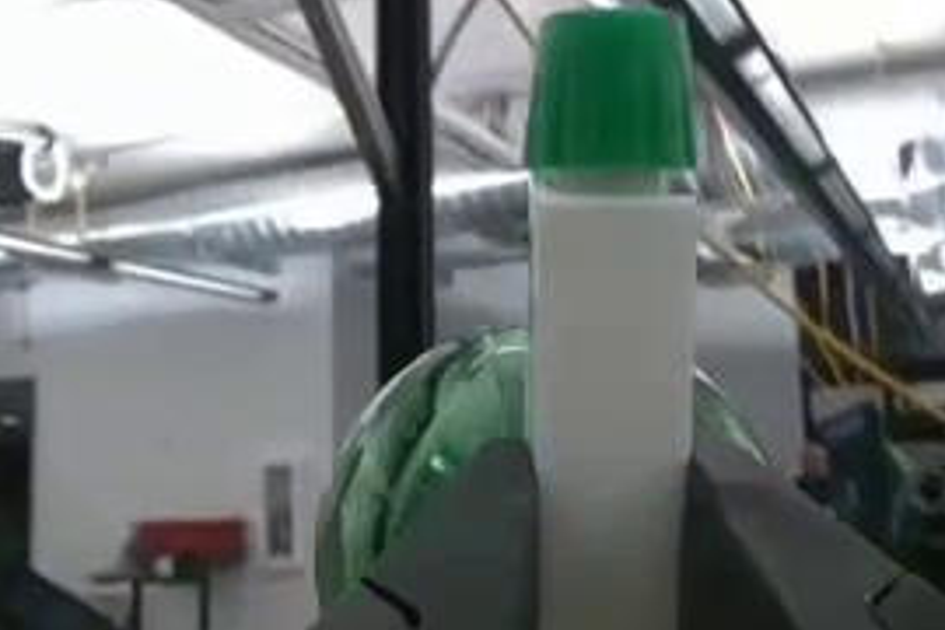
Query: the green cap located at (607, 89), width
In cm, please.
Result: Close to 1.3 centimetres.
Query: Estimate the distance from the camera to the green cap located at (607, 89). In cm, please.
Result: The camera is 9.6 centimetres from the green cap located at (607, 89).
